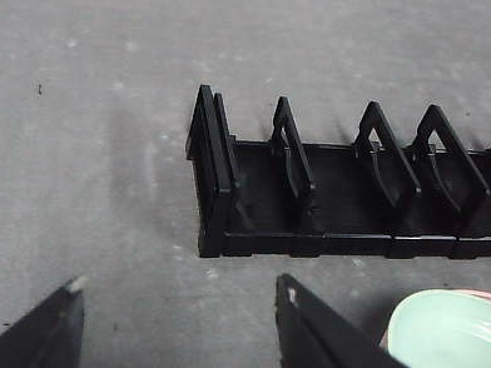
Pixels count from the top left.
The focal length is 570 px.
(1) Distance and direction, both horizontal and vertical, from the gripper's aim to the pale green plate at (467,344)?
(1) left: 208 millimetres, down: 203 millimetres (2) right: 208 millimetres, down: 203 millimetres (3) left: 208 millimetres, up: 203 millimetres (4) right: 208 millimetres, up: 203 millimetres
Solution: 2
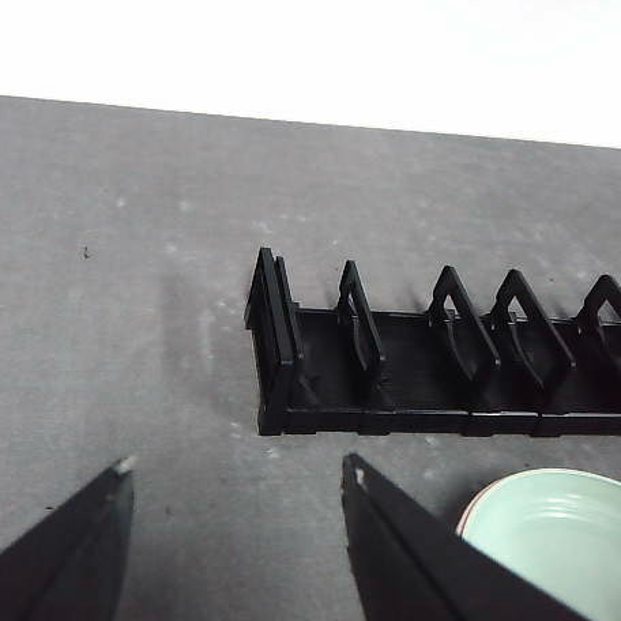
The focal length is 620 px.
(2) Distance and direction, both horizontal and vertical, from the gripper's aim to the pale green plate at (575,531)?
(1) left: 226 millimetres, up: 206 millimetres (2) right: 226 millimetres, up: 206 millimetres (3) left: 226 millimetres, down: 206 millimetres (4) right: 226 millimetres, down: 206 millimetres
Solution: 4
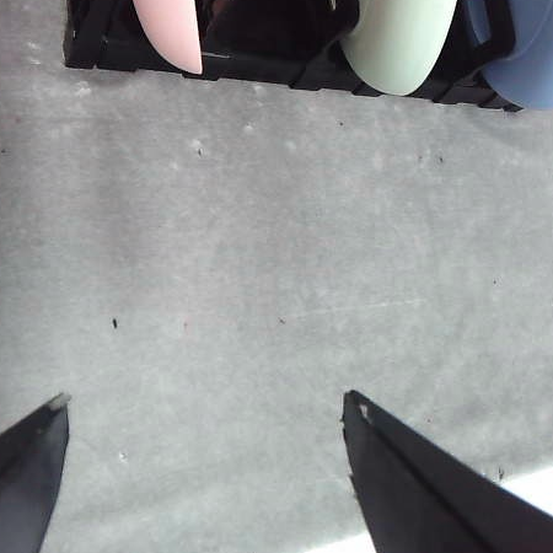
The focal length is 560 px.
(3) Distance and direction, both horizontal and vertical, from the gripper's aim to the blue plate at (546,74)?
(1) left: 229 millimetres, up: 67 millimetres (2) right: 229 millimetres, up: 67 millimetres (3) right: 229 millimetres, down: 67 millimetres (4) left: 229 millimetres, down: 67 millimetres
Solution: 2
